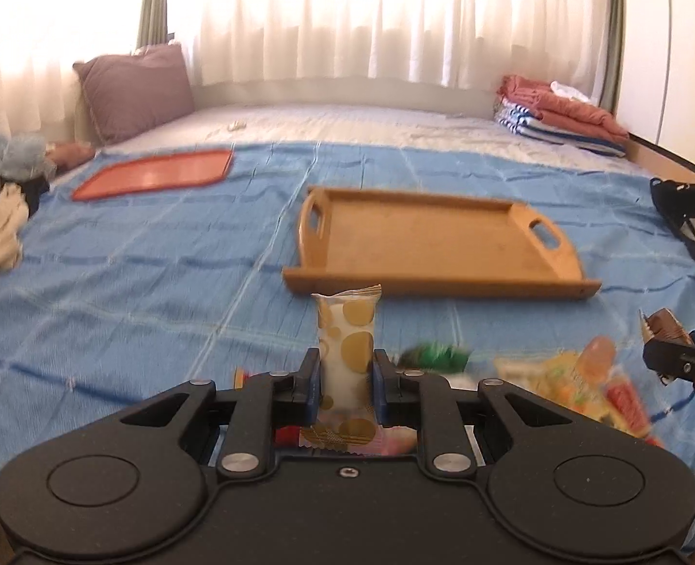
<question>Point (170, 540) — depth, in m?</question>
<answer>0.039 meters</answer>
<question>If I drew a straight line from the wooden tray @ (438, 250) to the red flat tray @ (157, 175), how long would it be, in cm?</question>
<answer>61.8 centimeters</answer>
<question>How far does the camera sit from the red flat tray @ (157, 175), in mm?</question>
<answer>694 millimeters</answer>
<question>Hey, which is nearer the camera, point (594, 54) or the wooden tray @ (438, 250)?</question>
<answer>The wooden tray @ (438, 250)</answer>
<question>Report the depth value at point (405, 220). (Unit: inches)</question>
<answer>20.6 inches</answer>
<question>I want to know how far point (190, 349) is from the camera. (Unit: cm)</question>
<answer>29.6 centimeters</answer>
